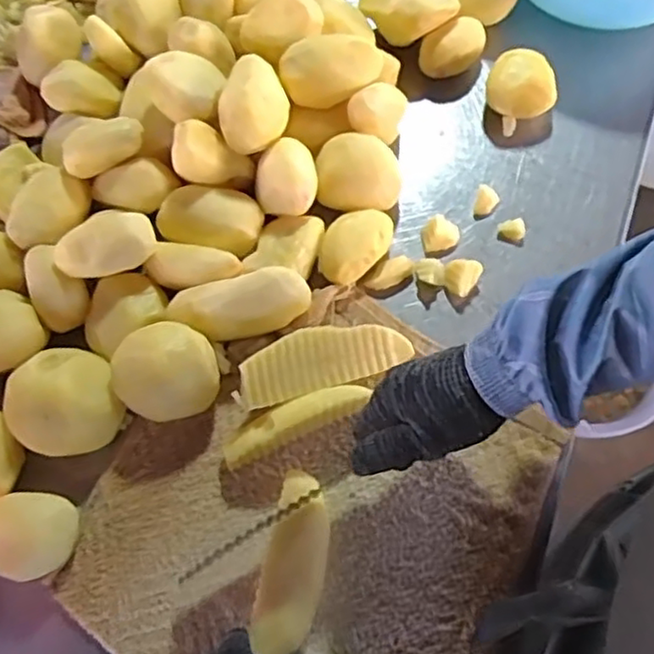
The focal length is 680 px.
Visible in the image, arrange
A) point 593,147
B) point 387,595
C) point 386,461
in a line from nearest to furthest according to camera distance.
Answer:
point 386,461 → point 387,595 → point 593,147

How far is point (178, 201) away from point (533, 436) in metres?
0.36

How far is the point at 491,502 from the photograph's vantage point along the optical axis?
1.723ft

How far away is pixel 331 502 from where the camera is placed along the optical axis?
1.716 feet

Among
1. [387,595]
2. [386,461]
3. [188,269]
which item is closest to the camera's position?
[386,461]

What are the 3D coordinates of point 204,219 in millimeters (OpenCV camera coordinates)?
(-105, -92, 579)

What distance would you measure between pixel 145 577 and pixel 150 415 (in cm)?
12.0

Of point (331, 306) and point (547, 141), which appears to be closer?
point (331, 306)

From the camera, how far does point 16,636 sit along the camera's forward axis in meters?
0.49

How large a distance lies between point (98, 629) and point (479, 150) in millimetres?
537

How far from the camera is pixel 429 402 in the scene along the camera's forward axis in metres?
0.44

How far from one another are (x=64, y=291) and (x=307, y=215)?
215 millimetres

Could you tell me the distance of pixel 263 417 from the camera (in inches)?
20.65

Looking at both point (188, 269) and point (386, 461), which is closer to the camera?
point (386, 461)

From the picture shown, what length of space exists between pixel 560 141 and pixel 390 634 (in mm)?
486

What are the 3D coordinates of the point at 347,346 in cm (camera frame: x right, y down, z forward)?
(1.7, 1.5, 54.0)

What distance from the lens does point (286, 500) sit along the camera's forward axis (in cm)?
50.4

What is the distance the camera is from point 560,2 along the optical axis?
0.72 m

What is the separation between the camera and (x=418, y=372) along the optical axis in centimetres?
46.1

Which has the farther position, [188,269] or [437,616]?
[188,269]

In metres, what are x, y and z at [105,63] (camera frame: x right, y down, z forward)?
(-0.219, -0.260, 0.669)

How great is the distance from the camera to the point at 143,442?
0.54 metres

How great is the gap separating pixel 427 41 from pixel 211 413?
441 millimetres
